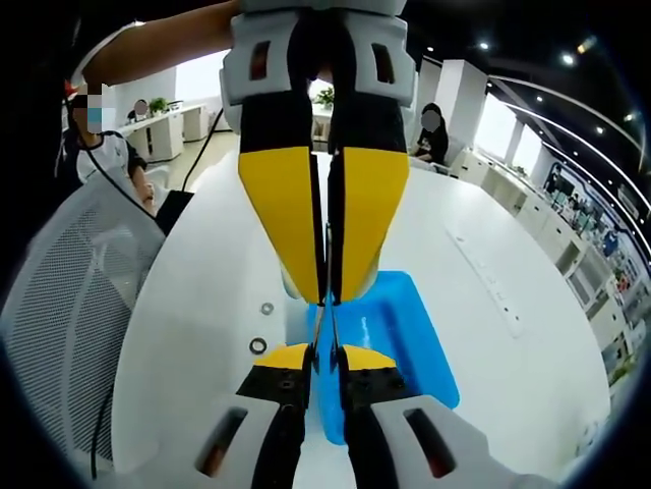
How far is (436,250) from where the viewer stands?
38.4 cm

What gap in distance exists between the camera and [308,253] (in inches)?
2.42

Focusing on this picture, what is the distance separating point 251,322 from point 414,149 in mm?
2373

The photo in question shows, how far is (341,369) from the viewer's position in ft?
0.276

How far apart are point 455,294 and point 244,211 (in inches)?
15.68

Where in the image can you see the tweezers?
(319, 328)

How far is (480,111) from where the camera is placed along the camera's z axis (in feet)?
9.203

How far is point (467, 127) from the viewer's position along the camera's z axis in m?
3.074

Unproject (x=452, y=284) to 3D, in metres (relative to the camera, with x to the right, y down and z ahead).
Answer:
(0.211, 0.061, 0.318)

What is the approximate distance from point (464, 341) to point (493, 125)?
530.3 cm

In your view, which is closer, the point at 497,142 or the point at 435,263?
the point at 435,263

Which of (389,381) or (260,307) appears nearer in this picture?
(389,381)

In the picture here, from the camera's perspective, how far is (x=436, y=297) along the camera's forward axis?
291 millimetres

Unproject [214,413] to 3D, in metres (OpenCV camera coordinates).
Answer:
(-0.035, 0.050, 0.045)

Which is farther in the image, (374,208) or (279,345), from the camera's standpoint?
(279,345)

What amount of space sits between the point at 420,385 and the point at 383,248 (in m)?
0.232

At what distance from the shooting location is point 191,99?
2.926 meters

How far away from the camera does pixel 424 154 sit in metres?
1.895
